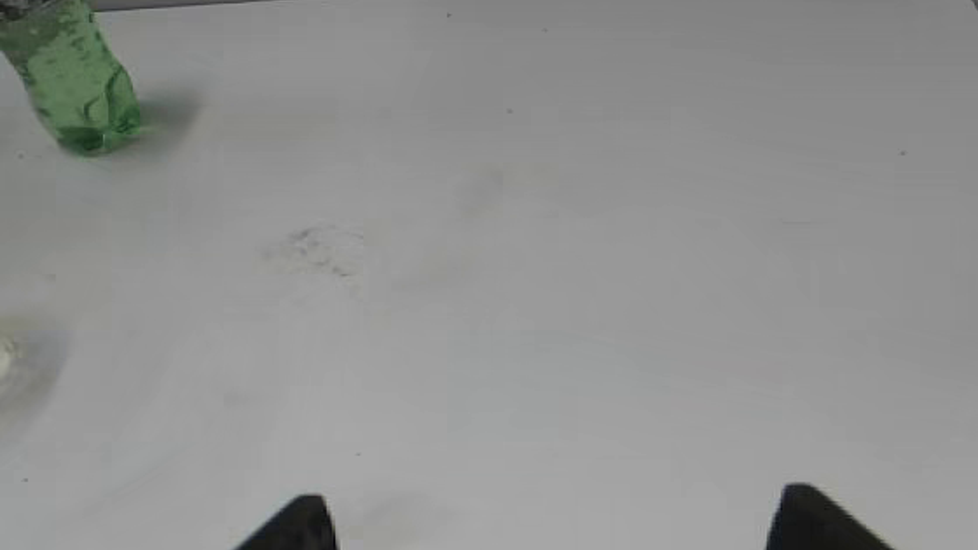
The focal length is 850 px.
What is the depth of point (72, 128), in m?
0.531
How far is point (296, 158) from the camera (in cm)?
52.8
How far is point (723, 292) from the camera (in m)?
0.445
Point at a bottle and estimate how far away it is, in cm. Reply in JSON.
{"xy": [79, 89], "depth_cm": 51.8}
